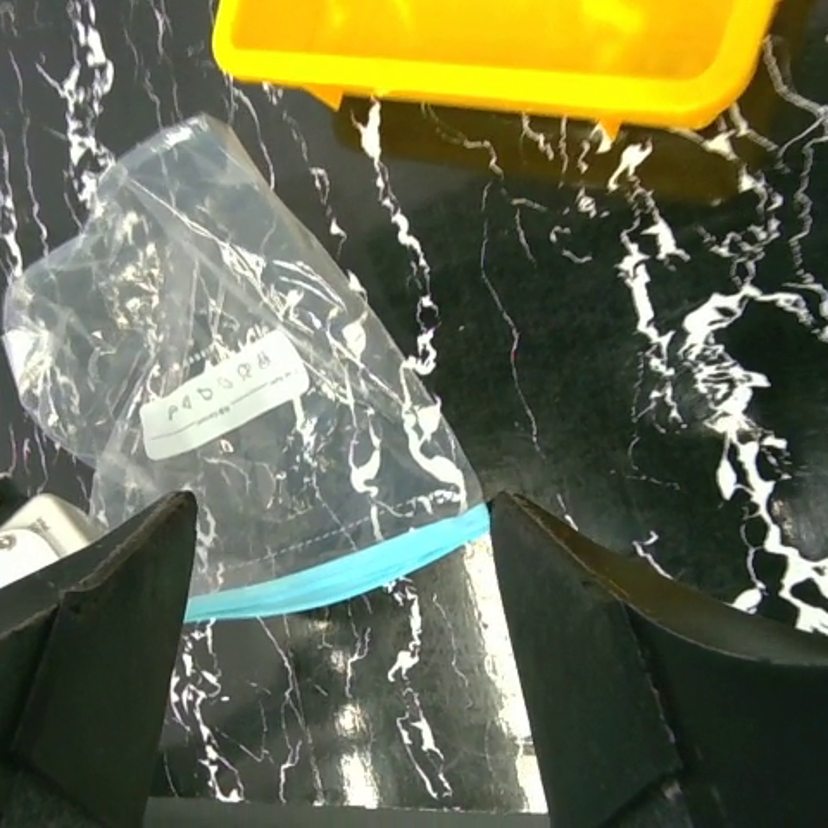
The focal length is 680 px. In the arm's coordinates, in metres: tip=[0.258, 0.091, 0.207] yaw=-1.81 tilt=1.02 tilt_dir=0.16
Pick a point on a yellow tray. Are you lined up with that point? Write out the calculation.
Yellow tray: at (609, 61)
Going straight down, the gripper lands at: (571, 473)
Offset right in the image ~ 0.023 m
Offset up in the image ~ 0.185 m
Image right, in the arm's axes = (cos(yaw), sin(yaw)) = (cos(-1.81), sin(-1.81)) = (-0.237, -0.972)
Image up, in the arm's axes = (-sin(yaw), cos(yaw)) = (0.972, -0.237)
Move = offset right * image right + offset up * image up = 0.023 * (-0.237, -0.972) + 0.185 * (0.972, -0.237) = (0.174, -0.066) m
Target = tip + move = (0.258, 0.091) + (0.174, -0.066) = (0.432, 0.025) m
Distance to move = sqrt(0.174**2 + (-0.066)**2) = 0.186 m
Lined up (within 0.02 m)? 0.186 >= 0.02, so no
